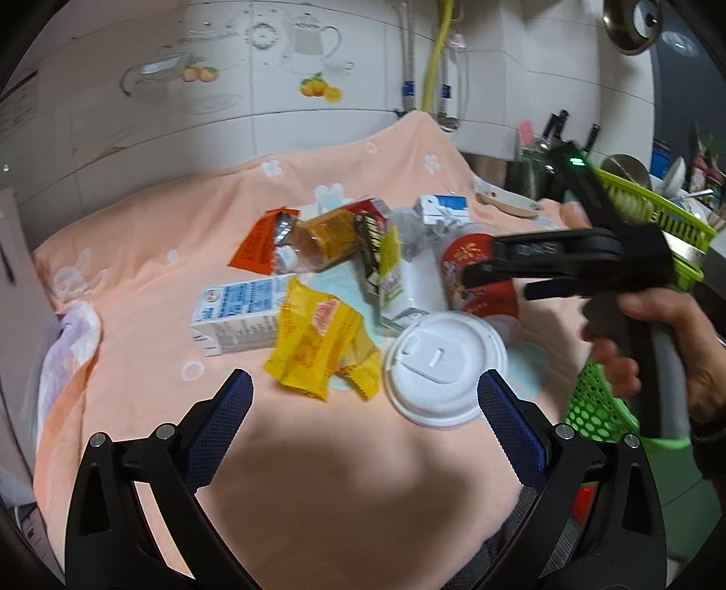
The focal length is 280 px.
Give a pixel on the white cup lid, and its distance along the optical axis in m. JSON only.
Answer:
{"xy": [447, 368], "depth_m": 0.184}

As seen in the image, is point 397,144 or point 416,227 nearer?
point 416,227

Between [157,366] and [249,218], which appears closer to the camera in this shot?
[157,366]

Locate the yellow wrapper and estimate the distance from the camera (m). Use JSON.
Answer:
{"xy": [320, 344], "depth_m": 0.212}

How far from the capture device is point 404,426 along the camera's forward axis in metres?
0.182

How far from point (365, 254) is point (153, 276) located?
0.336m

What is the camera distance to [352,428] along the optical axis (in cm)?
18.1

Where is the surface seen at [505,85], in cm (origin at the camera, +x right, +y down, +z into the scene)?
(40.6, -60.0, 56.3)

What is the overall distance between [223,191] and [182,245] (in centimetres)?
10.9

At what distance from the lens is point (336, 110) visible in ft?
1.603

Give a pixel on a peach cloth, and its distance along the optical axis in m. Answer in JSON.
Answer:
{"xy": [150, 386], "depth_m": 0.195}

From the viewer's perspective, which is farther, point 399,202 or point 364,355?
point 399,202

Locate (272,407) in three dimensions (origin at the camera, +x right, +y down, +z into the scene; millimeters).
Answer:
(-71, 87, 193)

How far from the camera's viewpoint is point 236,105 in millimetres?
360

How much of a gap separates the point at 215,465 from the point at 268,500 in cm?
9.5

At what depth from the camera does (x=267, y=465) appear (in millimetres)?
152

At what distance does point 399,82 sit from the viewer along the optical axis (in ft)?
1.779

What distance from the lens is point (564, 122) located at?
0.623 meters

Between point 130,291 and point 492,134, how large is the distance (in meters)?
0.955

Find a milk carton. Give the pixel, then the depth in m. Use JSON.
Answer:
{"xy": [238, 315], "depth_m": 0.227}

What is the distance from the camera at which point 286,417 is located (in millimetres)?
186
